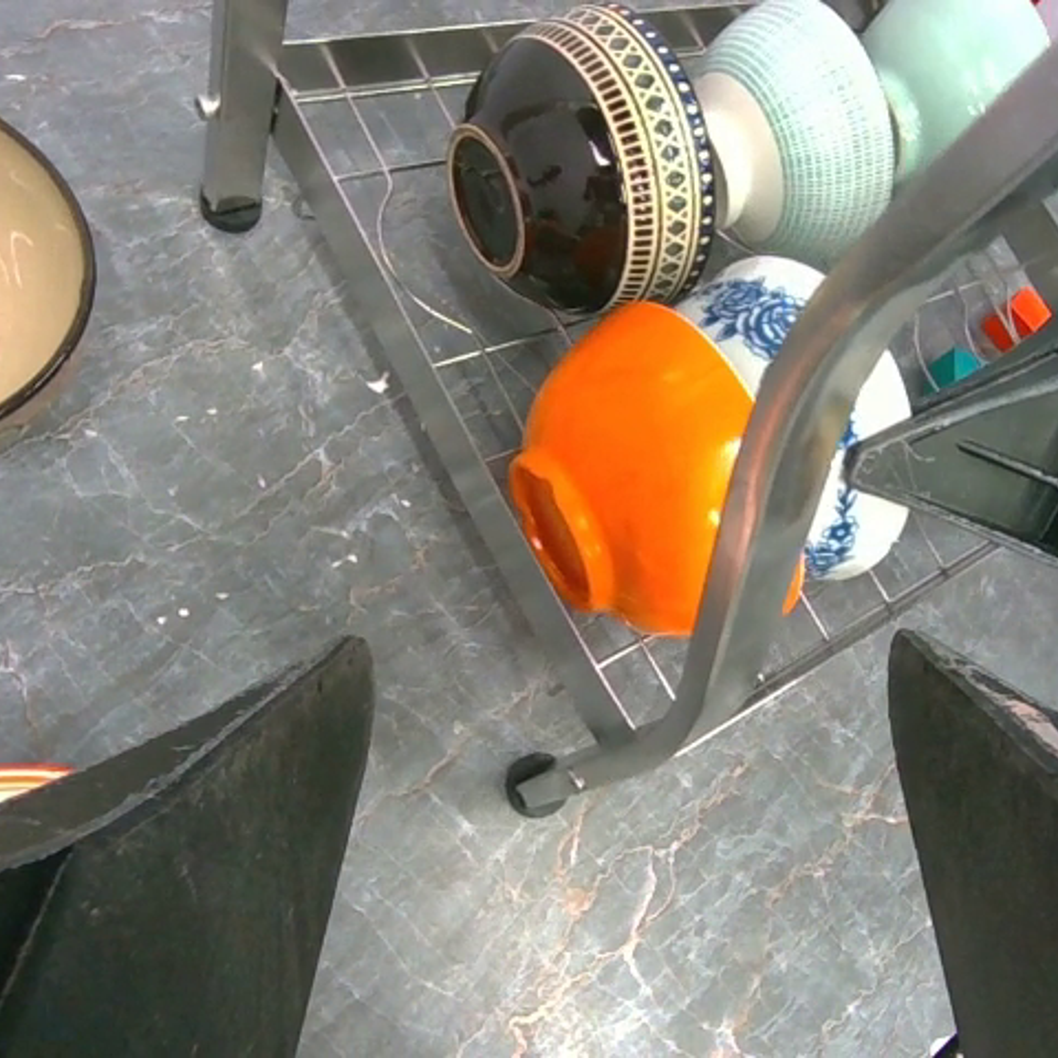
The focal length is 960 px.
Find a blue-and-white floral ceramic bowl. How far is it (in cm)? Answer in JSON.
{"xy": [743, 307], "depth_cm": 30.1}
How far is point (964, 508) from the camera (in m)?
0.30
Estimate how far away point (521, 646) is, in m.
0.38
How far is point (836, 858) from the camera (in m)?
0.40
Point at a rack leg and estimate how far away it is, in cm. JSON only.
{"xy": [230, 188], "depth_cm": 36.9}
